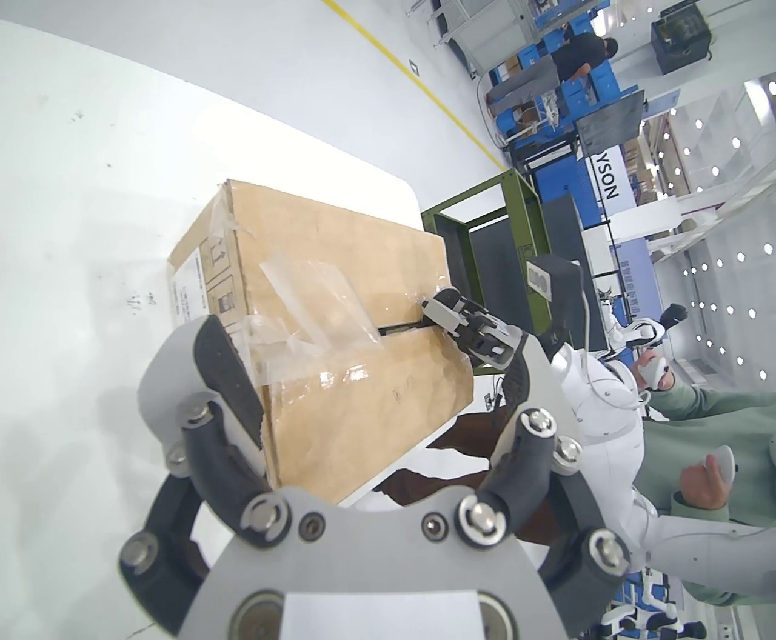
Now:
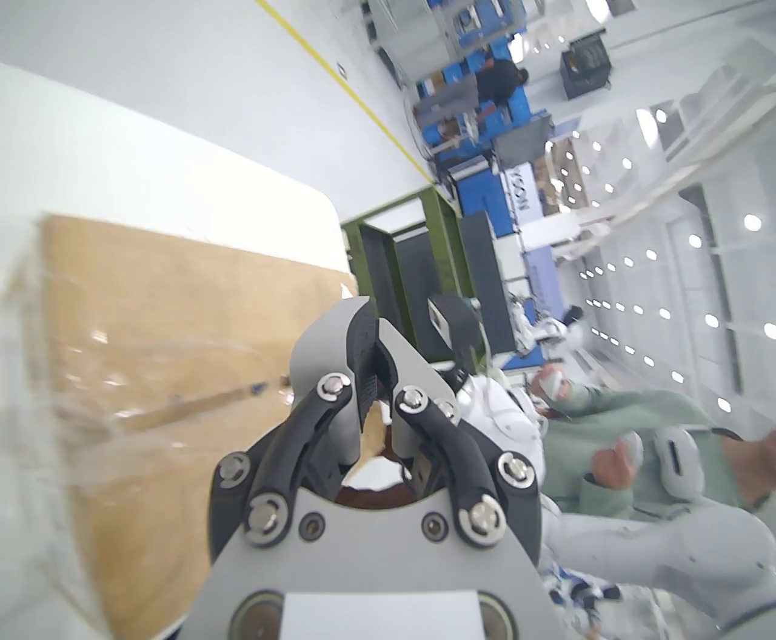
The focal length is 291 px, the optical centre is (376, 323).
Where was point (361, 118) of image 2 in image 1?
[434, 112]
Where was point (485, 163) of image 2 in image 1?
[567, 149]
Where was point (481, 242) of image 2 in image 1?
[567, 230]
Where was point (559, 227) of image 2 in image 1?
[657, 216]
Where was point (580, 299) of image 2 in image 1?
[682, 299]
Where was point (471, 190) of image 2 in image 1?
[552, 179]
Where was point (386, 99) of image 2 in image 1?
[458, 91]
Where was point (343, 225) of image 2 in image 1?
[422, 214]
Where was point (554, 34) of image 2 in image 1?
[642, 6]
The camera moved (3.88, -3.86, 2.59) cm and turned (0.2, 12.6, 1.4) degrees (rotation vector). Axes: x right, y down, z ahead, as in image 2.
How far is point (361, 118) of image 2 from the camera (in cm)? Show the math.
Same point in image 1: (434, 112)
Lens distortion: small
Corrected for the turn = (434, 112) rotated by (-0.2, -12.6, -1.4) degrees = (364, 117)
Shift in x = 364 − 361 = 3 px, too small to triangulate
Estimated depth ≈ 250.9 cm
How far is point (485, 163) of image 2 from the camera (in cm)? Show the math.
Same point in image 1: (567, 149)
Lens distortion: too large to triangulate
Estimated depth ≈ 442.4 cm
